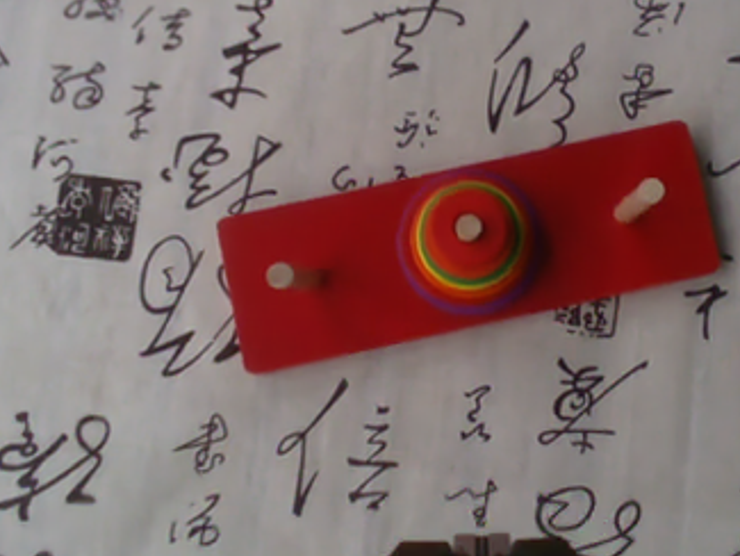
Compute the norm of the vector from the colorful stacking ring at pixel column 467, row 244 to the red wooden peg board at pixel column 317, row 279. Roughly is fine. 3 in.
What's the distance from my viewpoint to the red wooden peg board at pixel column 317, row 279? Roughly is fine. 14 in.
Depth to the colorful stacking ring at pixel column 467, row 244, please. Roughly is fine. 13 in.
